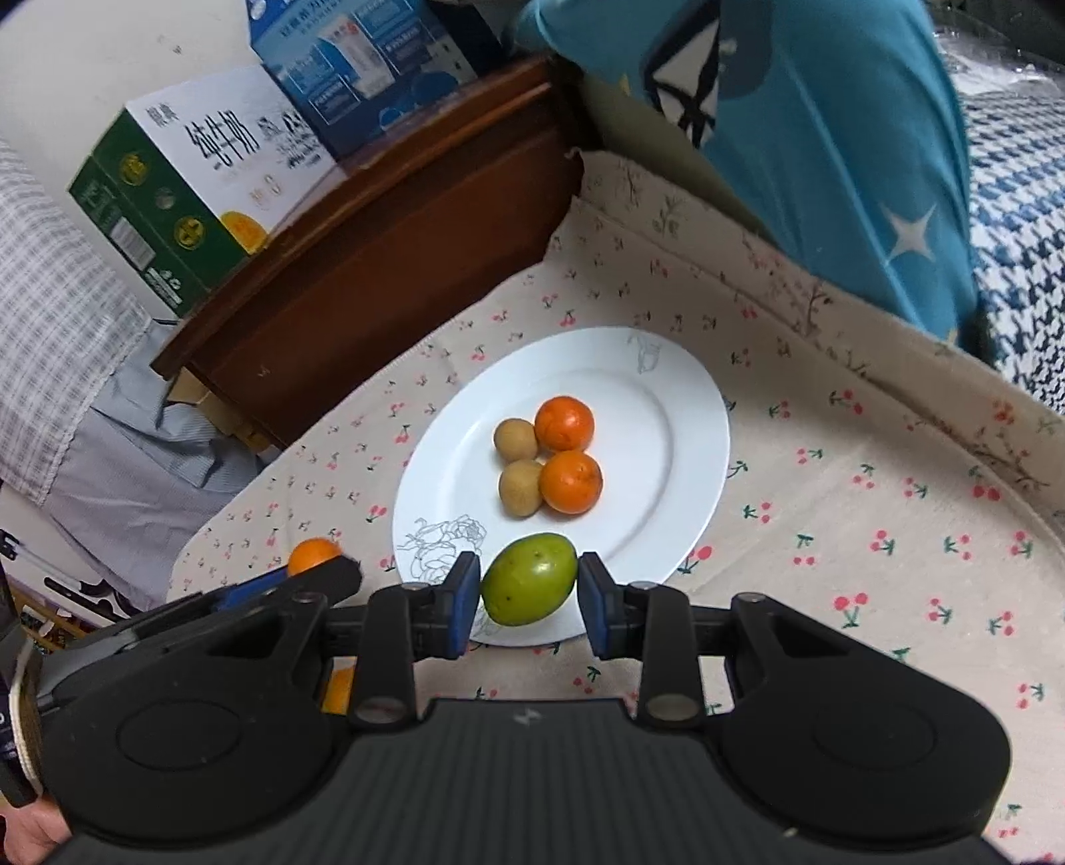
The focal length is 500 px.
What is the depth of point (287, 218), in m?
0.39
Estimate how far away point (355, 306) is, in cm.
43.1
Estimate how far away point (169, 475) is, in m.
0.58
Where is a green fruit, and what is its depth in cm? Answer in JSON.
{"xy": [529, 579], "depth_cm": 13.8}
